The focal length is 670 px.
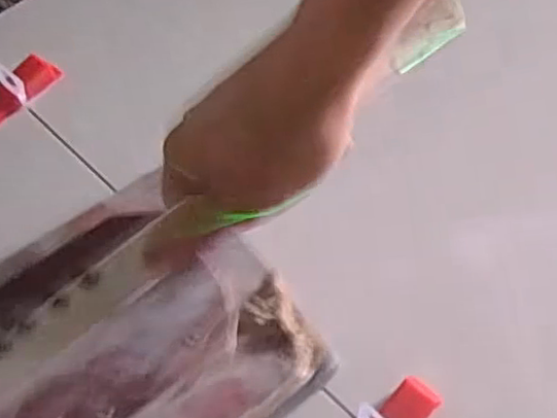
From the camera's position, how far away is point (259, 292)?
0.355 m

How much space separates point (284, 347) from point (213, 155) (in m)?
0.106

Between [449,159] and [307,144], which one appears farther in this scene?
[449,159]

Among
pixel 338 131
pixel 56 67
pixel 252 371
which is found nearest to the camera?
pixel 338 131

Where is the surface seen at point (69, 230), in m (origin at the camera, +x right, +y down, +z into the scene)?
(-0.118, 0.012, 0.382)

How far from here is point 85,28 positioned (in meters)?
0.535

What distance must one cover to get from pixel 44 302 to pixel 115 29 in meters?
0.290

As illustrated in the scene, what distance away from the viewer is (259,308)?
13.72 inches

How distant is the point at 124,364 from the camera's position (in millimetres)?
325

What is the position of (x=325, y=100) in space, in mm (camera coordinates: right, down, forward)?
(22, -49, 304)

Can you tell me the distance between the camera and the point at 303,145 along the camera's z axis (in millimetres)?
308

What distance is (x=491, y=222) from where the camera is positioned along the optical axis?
631mm

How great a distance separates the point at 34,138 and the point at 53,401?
226 millimetres

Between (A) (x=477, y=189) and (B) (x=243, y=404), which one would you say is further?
(A) (x=477, y=189)

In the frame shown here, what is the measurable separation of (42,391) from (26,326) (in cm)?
3.1

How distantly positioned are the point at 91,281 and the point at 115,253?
0.69 inches

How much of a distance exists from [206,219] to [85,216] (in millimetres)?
110

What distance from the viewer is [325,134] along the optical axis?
1.002ft

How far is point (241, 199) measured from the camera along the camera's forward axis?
31.0 cm

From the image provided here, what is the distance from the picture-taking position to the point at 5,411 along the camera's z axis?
0.312 meters

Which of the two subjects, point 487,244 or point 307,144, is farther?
point 487,244

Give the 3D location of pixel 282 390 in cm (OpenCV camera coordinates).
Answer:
(0.2, 9.1, 33.5)

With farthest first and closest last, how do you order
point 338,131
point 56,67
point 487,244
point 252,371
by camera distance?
point 487,244 > point 56,67 > point 252,371 > point 338,131
